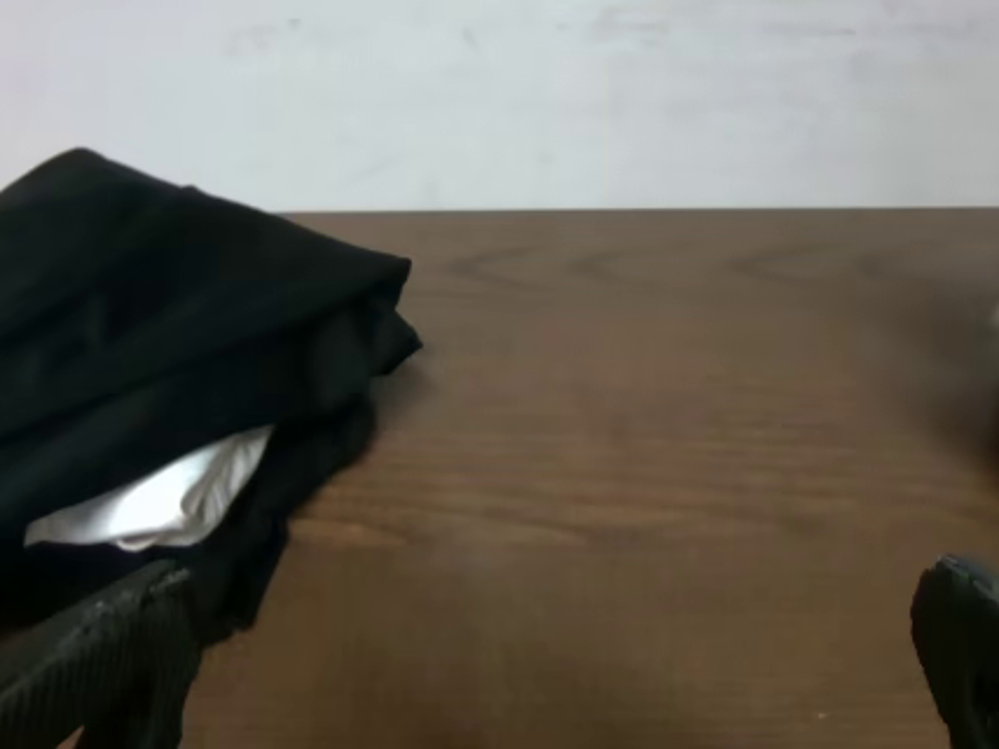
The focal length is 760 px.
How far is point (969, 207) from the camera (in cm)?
63.1
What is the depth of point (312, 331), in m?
0.321
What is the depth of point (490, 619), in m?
0.285
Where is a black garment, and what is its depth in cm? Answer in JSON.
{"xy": [66, 331], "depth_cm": 27.3}
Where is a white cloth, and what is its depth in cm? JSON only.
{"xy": [164, 511], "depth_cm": 24.2}
